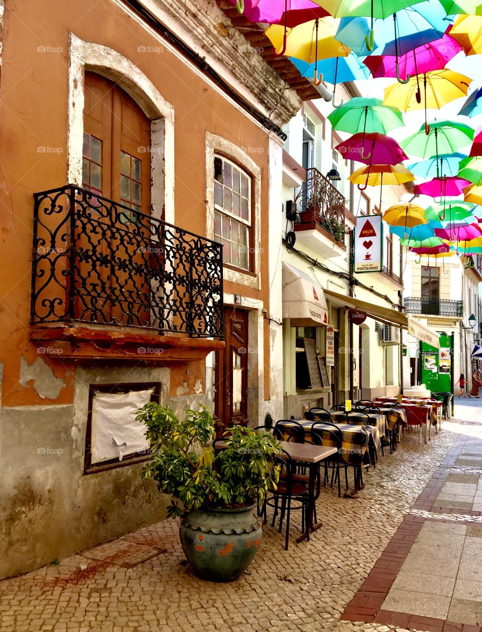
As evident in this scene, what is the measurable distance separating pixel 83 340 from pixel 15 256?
90 cm

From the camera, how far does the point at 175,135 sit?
6762 mm

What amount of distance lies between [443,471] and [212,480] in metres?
6.36

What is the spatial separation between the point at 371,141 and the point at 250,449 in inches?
297

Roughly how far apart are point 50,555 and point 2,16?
4.55m

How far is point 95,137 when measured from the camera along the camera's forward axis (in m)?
5.70

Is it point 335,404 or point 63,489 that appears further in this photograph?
point 335,404

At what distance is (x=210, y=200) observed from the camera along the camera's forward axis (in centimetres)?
741

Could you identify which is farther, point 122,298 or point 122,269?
point 122,298

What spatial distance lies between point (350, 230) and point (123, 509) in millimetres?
11661

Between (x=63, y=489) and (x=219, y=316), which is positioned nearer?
(x=63, y=489)

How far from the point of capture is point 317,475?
694 centimetres

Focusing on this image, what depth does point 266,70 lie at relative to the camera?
28.9 feet

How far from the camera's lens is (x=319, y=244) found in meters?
11.8

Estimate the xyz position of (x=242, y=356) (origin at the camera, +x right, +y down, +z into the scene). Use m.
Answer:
(0.03, 0.64, 8.59)

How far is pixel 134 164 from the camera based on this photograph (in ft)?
20.7

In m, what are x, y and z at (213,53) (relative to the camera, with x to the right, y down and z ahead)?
(-0.39, -3.70, 7.60)

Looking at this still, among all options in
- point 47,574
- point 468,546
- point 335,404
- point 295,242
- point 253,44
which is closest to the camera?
point 47,574

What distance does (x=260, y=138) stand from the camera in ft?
30.2

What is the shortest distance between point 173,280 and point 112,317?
0.84m

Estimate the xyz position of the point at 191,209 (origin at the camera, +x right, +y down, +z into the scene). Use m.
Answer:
(-0.65, -1.39, 7.04)

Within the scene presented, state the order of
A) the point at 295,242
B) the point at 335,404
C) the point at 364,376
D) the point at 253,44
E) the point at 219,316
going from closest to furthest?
1. the point at 219,316
2. the point at 253,44
3. the point at 295,242
4. the point at 335,404
5. the point at 364,376

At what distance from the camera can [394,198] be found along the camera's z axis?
21750mm
